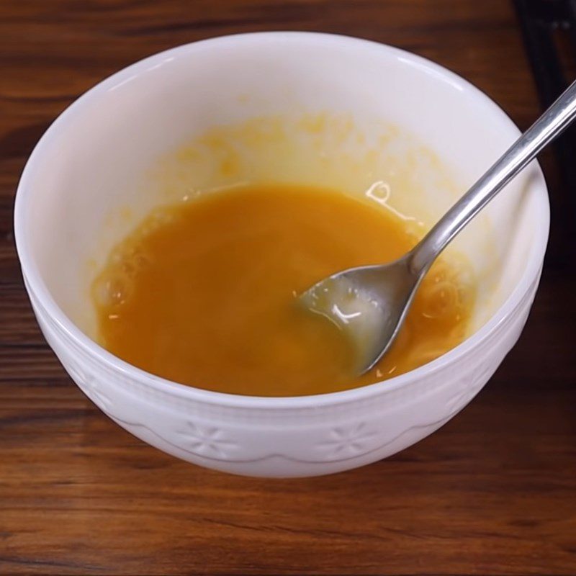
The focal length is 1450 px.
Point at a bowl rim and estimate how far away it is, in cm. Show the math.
Pixel: (273, 402)
Edges: (14, 232), (547, 225)
Span in the image = sqrt((547 - 14)^2 + (232 - 225)^2) = 533 px
Actual span ≈ 12.8 cm
Distance = focal length * actual span / span in the image = 1450 * 12.8 / 533 = 34.8 cm
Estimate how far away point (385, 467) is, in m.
0.373
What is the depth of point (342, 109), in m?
0.423
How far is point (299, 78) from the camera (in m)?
0.416
